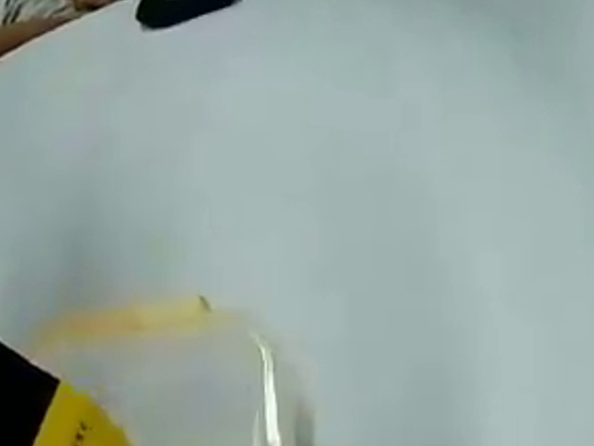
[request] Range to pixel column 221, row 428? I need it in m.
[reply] 0.181 meters
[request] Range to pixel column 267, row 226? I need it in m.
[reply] 0.240 meters
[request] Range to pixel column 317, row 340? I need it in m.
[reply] 0.201 meters
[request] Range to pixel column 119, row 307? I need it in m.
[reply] 0.222 meters
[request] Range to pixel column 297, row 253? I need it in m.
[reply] 0.229 meters
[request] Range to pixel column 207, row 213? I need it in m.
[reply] 0.250 meters
